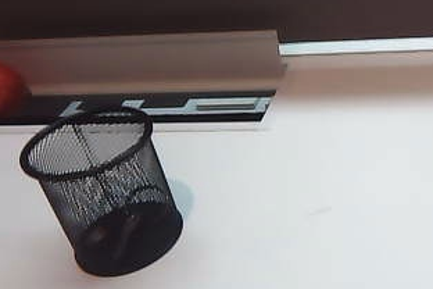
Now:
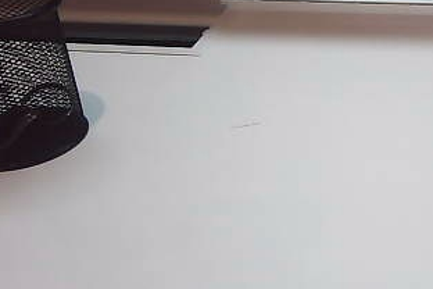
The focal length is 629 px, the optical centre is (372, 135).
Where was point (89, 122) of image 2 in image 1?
[183, 216]
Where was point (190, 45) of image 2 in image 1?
[259, 118]
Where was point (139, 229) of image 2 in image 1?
out of view
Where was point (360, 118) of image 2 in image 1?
[419, 198]
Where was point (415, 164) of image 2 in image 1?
out of view
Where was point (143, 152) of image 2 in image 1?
[232, 247]
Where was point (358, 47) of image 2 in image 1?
[413, 110]
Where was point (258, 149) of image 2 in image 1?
[331, 239]
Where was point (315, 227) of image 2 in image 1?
out of view
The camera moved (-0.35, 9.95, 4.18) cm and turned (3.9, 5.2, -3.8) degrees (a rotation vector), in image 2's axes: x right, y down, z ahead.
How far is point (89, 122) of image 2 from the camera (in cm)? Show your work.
Same point in image 1: (183, 216)
Lens distortion: small
Corrected for the turn = (183, 216) rotated by (-3.9, -5.2, 3.8) degrees = (110, 248)
Disparity in y = 248 − 122 = 126 px
Pixels from centre = 248 − 135 = 113 px
Depth = (focal length × move down − pixels from centre × move ahead) ÷ disparity = (629 × 9.95 − 113 × 4.18) ÷ 126 = (6258.55 − 472.34) ÷ 126 = 5786.21 ÷ 126 = 45.9 cm
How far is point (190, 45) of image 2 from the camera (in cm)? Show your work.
Same point in image 1: (259, 118)
Lens distortion: small
Corrected for the turn = (259, 118) rotated by (-3.9, -5.2, 3.8) degrees = (199, 151)
Disparity in y = 151 − 45 = 106 px
Pixels from centre = 151 − 135 = 16 px
Depth = (focal length × move down − pixels from centre × move ahead) ÷ disparity = (629 × 9.95 − 16 × 4.18) ÷ 106 = (6258.55 − 66.88) ÷ 106 = 6191.67 ÷ 106 = 58.4 cm
